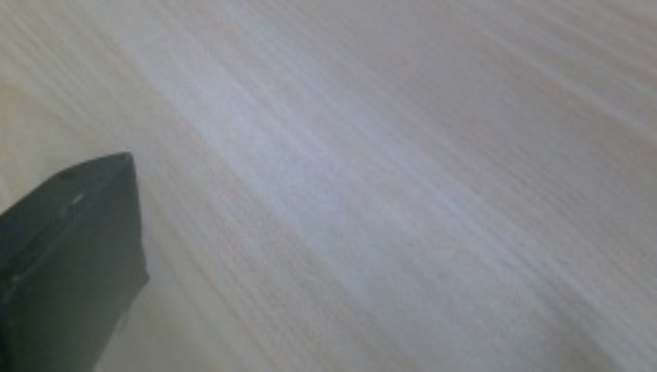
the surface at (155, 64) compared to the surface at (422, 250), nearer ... the surface at (422, 250)
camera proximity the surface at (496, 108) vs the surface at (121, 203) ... the surface at (121, 203)
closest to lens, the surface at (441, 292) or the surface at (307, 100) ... the surface at (441, 292)
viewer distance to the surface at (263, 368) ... 13.3 cm
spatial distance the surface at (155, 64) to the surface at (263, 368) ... 9.6 cm
